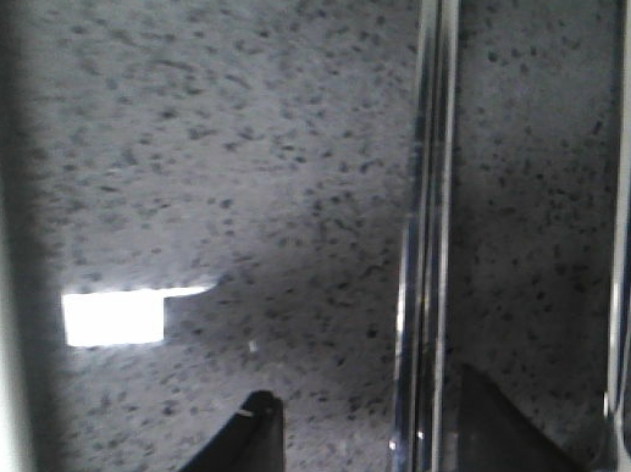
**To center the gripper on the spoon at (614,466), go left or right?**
To reach the spoon at (614,466), the hand has to go right.

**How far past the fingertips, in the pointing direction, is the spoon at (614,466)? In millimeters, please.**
Projected onto the approach axis, the distance from the fingertips to the spoon at (614,466) comes to 32 millimeters.

